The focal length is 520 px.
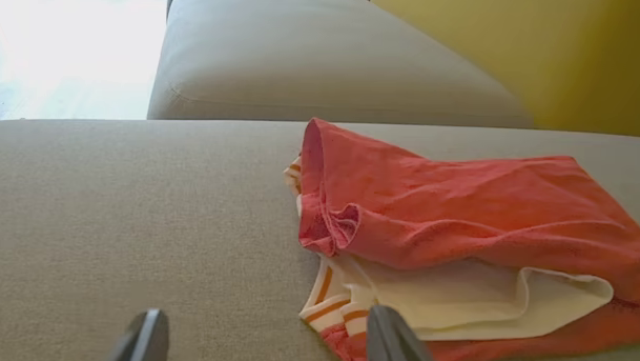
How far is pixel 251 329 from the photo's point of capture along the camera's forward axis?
0.808 ft

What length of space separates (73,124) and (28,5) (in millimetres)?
2768

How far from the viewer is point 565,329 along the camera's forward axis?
266 millimetres

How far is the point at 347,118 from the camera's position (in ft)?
2.370

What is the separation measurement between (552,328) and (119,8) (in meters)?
3.079

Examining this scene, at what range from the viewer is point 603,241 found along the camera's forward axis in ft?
0.956

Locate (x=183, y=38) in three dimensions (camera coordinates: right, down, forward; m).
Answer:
(-0.240, -0.246, 0.935)

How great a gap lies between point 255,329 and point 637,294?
0.199 metres

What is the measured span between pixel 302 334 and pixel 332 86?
53.3 centimetres

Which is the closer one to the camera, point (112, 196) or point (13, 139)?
point (112, 196)

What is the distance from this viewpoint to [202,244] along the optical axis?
301 millimetres

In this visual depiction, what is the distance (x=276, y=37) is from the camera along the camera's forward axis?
3.030 ft

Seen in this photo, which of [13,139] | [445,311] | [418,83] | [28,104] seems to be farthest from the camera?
[28,104]

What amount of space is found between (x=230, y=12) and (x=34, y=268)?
3.013 feet

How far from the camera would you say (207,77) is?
72.7 centimetres

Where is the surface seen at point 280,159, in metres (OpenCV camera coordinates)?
(-0.033, -0.016, 0.423)

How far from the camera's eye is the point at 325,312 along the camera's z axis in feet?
0.827

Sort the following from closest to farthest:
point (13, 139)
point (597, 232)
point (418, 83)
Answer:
point (597, 232) → point (13, 139) → point (418, 83)

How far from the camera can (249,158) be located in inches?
16.42

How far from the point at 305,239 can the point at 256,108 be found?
16.75 inches

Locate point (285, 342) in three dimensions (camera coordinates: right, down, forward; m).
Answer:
(-0.017, 0.078, 0.242)

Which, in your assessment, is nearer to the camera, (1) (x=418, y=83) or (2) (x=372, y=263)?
(2) (x=372, y=263)

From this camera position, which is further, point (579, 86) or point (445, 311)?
point (579, 86)
